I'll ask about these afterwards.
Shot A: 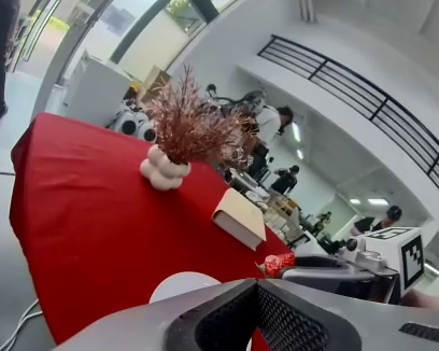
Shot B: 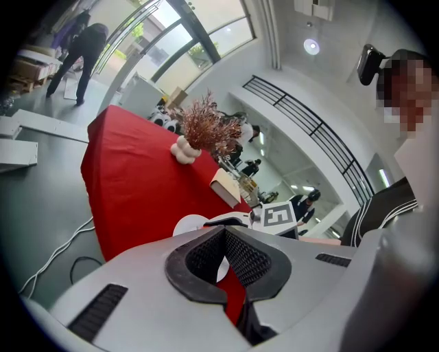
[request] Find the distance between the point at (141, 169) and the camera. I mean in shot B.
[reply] 21.1 centimeters
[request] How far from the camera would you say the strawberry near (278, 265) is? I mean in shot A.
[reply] 13.7 centimeters
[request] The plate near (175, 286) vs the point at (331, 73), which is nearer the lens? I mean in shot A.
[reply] the plate near (175, 286)
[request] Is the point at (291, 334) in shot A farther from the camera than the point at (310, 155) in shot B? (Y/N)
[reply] N
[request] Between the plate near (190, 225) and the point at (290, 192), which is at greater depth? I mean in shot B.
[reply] the point at (290, 192)
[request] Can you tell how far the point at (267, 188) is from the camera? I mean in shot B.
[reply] 478.2 centimeters
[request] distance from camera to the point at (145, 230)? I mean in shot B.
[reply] 13.7 centimeters
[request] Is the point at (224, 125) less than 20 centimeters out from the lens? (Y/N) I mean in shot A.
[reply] N
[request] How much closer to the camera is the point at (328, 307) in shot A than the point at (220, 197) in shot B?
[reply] 40.1 centimeters
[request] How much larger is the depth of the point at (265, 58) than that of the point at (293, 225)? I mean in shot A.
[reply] 159.7 centimeters
